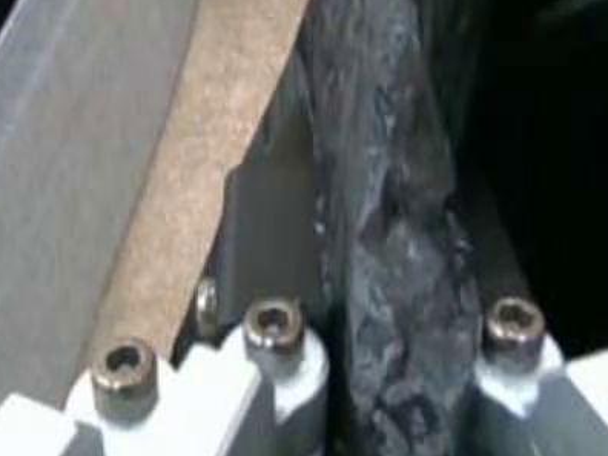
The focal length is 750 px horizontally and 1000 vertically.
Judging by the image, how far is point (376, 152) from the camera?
9.7 centimetres

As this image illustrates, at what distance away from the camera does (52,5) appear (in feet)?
1.86

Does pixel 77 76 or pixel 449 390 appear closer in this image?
pixel 449 390

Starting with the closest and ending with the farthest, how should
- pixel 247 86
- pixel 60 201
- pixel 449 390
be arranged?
pixel 449 390 → pixel 60 201 → pixel 247 86

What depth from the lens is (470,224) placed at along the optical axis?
0.342 feet

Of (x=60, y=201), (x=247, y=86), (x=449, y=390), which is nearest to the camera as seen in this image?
(x=449, y=390)

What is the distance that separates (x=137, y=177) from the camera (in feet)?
2.24

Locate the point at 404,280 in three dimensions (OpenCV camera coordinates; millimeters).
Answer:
(12, 5, 94)

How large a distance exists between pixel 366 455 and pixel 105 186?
570 mm

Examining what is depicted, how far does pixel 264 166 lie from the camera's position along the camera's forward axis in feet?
0.38

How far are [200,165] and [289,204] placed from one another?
0.61 m

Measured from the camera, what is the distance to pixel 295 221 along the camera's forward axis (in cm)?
10.7

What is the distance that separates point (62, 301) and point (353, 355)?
52.2 cm

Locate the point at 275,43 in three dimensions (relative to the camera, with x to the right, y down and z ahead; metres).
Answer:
(-0.030, -0.145, 0.775)

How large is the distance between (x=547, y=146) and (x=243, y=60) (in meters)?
0.62

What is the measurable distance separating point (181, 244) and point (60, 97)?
0.506 ft

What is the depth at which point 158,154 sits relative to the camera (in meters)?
0.72

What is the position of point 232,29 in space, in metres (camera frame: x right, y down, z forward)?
(-0.077, -0.161, 0.799)

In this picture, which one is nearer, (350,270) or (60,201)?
(350,270)

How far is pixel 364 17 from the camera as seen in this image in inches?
4.11

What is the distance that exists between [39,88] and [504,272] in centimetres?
49.2

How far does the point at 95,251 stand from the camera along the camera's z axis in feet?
2.04

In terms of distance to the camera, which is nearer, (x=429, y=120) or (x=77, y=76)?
(x=429, y=120)
